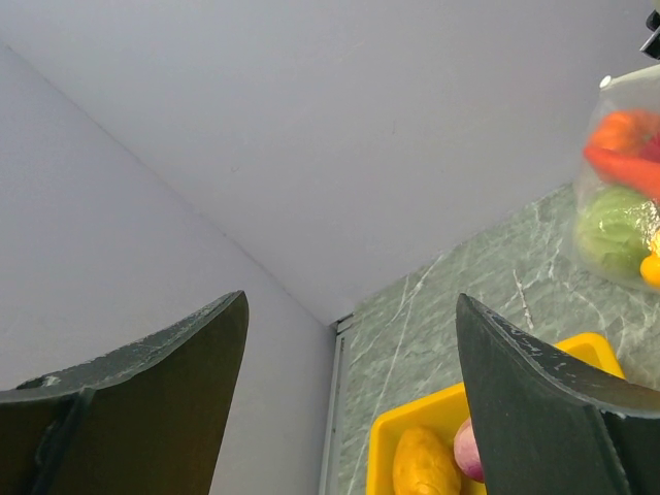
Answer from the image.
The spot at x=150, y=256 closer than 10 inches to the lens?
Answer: No
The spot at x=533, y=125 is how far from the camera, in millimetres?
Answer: 573 millimetres
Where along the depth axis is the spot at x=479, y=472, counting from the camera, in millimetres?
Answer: 355 millimetres
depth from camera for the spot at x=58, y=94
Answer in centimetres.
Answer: 62.4 centimetres
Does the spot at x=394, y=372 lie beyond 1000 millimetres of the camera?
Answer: No
